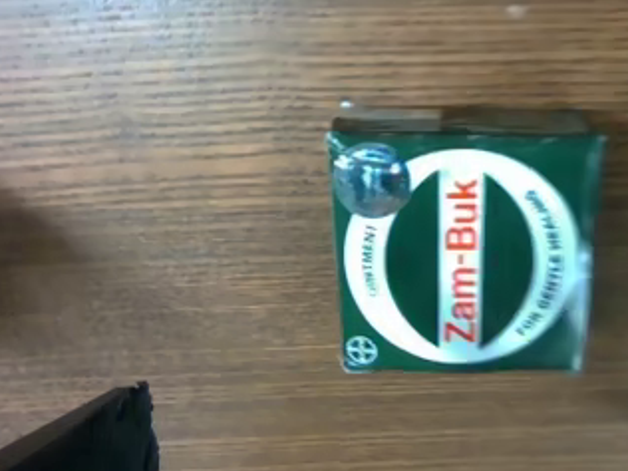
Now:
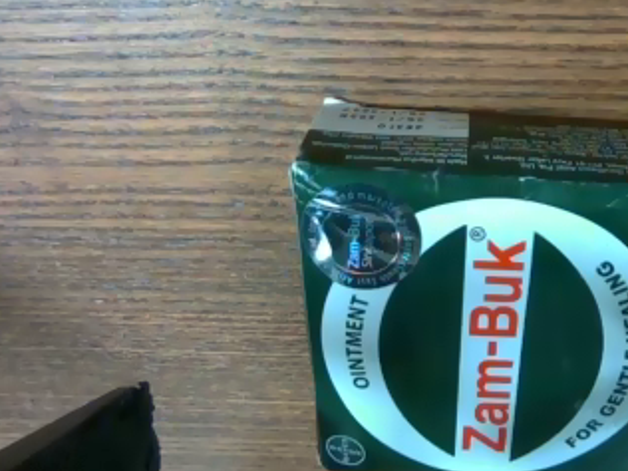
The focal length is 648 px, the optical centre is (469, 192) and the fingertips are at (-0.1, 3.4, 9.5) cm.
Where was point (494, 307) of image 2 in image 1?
[460, 227]
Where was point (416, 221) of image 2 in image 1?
[406, 167]
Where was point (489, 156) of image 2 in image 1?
[453, 125]
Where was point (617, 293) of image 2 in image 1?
[539, 212]
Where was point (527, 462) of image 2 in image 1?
[491, 349]
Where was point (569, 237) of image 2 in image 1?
[505, 174]
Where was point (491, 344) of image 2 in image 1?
[460, 256]
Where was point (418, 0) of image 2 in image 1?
[402, 36]
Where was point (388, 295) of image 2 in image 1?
[390, 221]
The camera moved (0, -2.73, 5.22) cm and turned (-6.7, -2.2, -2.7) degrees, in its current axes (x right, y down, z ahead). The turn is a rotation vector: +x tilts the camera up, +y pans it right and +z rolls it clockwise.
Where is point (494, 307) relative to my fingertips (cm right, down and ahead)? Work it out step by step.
Match in image 1: (460, 227)
Lens distortion: small
With the camera's turn undone = (460, 227) rotated by (6.7, 2.2, 2.7) degrees = (485, 151)
Parallax in y = 151 - 307 = -156 px
Pixels from centre = 151 - 192 = -41 px
Depth = (focal length × move down - pixels from centre × move ahead) / parallax = (648 × (-2.73) - (-41) × 5.22) / (-156) = (-1769.04 - (-214.02)) / (-156) = -1555.02 / (-156) = 10.0 cm
Right of the camera = (x - centre x) × depth / focal length = (494 - 469) × 10.0 / 648 = 0.4 cm
Down from the camera = (y - centre y) × depth / focal length = (307 - 192) × 10.0 / 648 = 1.8 cm
From the fingertips = (right, down, depth) - fingertips = (0.4, 1.8, 10.0) - (-0.1, 3.4, 9.5) = (0.5, -1.6, 0.5) cm
Is that point where the fingertips would close? maybe
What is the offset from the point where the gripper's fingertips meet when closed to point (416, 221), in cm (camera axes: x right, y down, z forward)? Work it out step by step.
Match in image 1: (406, 167)
Lens distortion: small
With the camera's turn undone = (406, 167) rotated by (6.7, 2.2, 2.7) degrees = (434, 88)
Parallax in y = 88 - 221 = -133 px
Pixels from centre = 88 - 192 = -104 px
Depth = (focal length × move down - pixels from centre × move ahead) / parallax = (648 × (-2.73) - (-104) × 5.22) / (-133) = (-1769.04 - (-542.88)) / (-133) = -1226.16 / (-133) = 9.2 cm
Right of the camera = (x - centre x) × depth / focal length = (416 - 469) × 9.2 / 648 = -0.8 cm
Down from the camera = (y - centre y) × depth / focal length = (221 - 192) × 9.2 / 648 = 0.4 cm
From the fingertips = (right, down, depth) - fingertips = (-0.8, 0.4, 9.2) - (-0.1, 3.4, 9.5) = (-0.7, -3.0, -0.3) cm
Is that point where the fingertips would close? no
